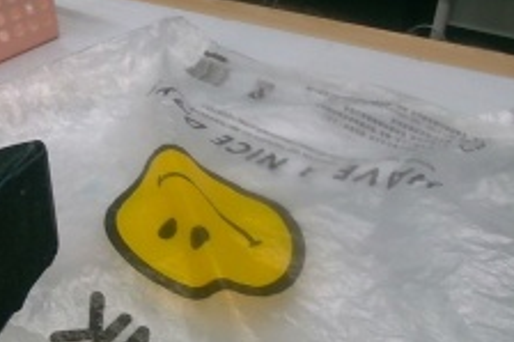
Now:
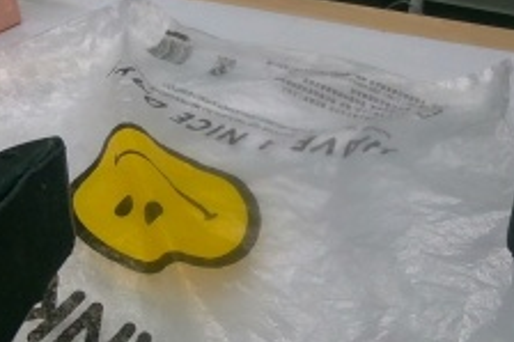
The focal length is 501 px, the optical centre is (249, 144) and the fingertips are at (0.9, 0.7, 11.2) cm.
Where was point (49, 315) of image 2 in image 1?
[96, 338]
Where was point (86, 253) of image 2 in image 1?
[131, 276]
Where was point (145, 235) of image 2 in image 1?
[191, 260]
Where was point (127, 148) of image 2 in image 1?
[170, 169]
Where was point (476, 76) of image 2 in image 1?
out of view
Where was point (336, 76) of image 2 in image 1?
[376, 105]
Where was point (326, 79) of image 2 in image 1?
[367, 107]
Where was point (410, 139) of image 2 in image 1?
[454, 173]
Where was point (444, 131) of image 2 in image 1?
[488, 167]
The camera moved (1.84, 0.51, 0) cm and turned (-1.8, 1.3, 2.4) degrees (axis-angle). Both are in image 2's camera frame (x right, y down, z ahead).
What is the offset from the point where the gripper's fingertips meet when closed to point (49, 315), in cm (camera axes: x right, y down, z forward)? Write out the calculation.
In image 1: (96, 338)
Lens distortion: small
With the camera's turn undone = (96, 338) rotated by (1.8, -1.3, -2.4) degrees = (93, 328)
Parallax in x = 93 − 49 = 44 px
Pixels from centre = 93 − 249 = -156 px
Depth = (focal length × move right − pixels from centre × move ahead) / parallax = (501 × 1.84 − (-156) × 0) / 44 = (921.84 − 0) / 44 = 921.84 / 44 = 21.0 cm
Right of the camera = (x − centre x) × depth / focal length = (49 − 249) × 21.0 / 501 = -8.4 cm
Down from the camera = (y − centre y) × depth / focal length = (315 − 144) × 21.0 / 501 = 7.2 cm
Offset = (right, down, depth) − fingertips = (-8.4, 7.2, 21.0) − (0.9, 0.7, 11.2) = (-9.3, 6.5, 9.8) cm
If I closed now, would that point be between the fingertips? no
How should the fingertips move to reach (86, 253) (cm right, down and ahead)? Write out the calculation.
In image 1: (131, 276)
Lens distortion: small
With the camera's turn undone = (131, 276) rotated by (1.8, -1.3, -2.4) degrees = (125, 265)
Parallax in x = 125 − 86 = 39 px
Pixels from centre = 125 − 249 = -124 px
Depth = (focal length × move right − pixels from centre × move ahead) / parallax = (501 × 1.84 − (-124) × 0) / 39 = (921.84 − 0) / 39 = 921.84 / 39 = 23.6 cm
Right of the camera = (x − centre x) × depth / focal length = (86 − 249) × 23.6 / 501 = -7.7 cm
Down from the camera = (y − centre y) × depth / focal length = (253 − 144) × 23.6 / 501 = 5.1 cm
Offset = (right, down, depth) − fingertips = (-7.7, 5.1, 23.6) − (0.9, 0.7, 11.2) = (-8.6, 4.4, 12.4) cm
If I closed now, would that point be between the fingertips? no
